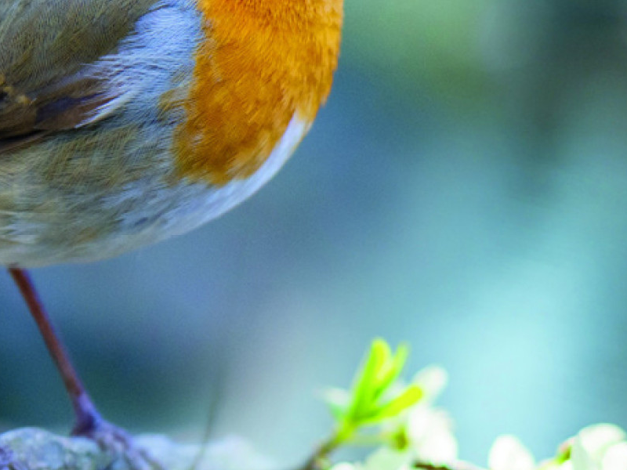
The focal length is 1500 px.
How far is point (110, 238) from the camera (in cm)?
19.6
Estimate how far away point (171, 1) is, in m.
0.19
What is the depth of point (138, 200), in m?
0.19
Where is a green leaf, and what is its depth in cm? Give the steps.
Pixel: (368, 378)
Edges: (356, 418), (382, 340)
Size in the image = √((382 − 356)² + (418 − 340)²) = 82 px
Real size ≈ 1.1 cm
Depth = focal length × real size ÷ size in the image = 1500 × 1.1 ÷ 82 = 20.1 cm
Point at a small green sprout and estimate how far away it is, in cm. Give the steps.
Pixel: (375, 392)
Edges: (339, 442), (407, 346)
Size in the image = √((407 − 339)² + (442 − 346)²) = 118 px
Real size ≈ 1.5 cm
Depth = focal length × real size ÷ size in the image = 1500 × 1.5 ÷ 118 = 19.1 cm
